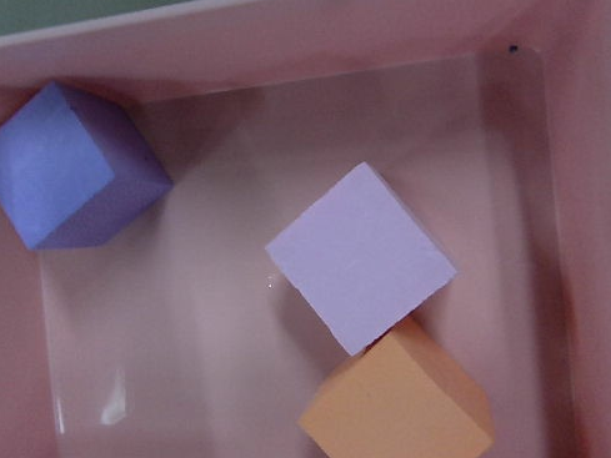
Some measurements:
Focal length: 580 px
<question>Which one is more distant from the lens: the spot at pixel <179, 433> or the spot at pixel <73, 71>?
(a) the spot at pixel <179, 433>
(b) the spot at pixel <73, 71></question>
<answer>a</answer>
<question>The spot at pixel <607, 383> is how far from the spot at pixel <50, 160>?
(a) 55.3 cm
(b) 27.5 cm</question>
<answer>b</answer>
<question>Distance between the spot at pixel <179, 433> and the spot at pixel <73, 71> please
(a) 21.0 cm
(b) 13.7 cm
(c) 8.9 cm
(d) 5.8 cm</question>
<answer>a</answer>
